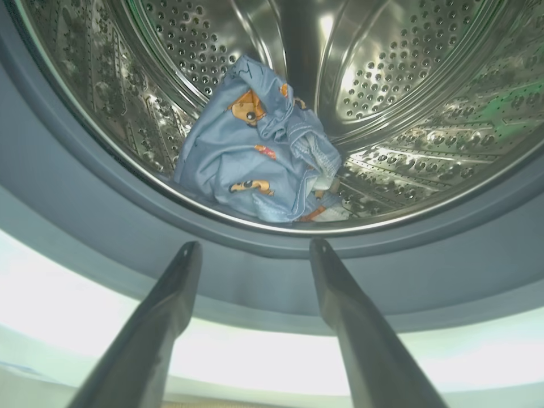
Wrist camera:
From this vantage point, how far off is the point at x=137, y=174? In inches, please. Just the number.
7.3
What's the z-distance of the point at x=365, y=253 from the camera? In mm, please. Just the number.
199
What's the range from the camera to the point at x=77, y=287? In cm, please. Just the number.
13.7
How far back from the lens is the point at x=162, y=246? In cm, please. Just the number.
17.6
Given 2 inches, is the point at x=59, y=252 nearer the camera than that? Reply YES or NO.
NO.
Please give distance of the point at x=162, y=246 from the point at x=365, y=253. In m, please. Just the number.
0.138
